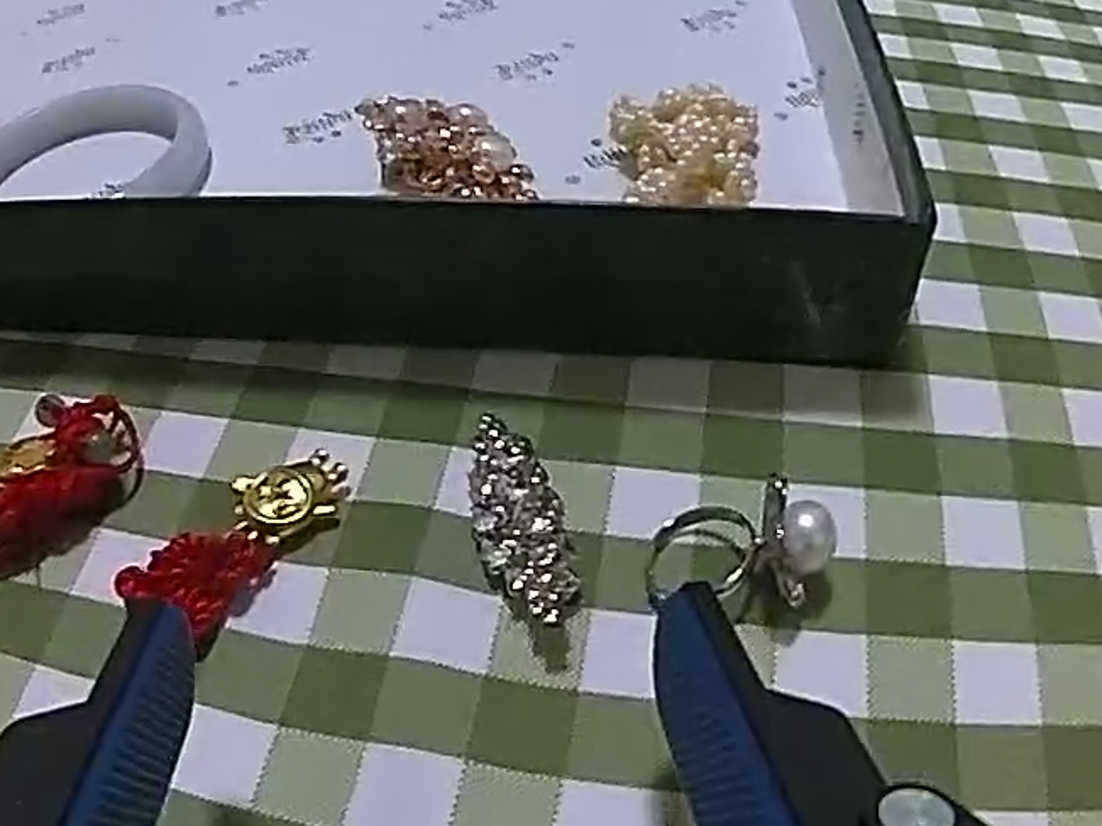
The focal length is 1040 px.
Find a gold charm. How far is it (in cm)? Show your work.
Pixel: (286, 501)
Edge pixels: (238, 521), (347, 485)
Size in the image = √((347 − 238)² + (521 − 485)²) = 115 px
Physical size ≈ 2.0 cm
Depth = focal length × physical size ÷ size in the image = 1040 × 2.0 ÷ 115 = 18.1 cm
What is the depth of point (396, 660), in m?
0.154
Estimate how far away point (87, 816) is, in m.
0.076
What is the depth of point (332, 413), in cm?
19.3
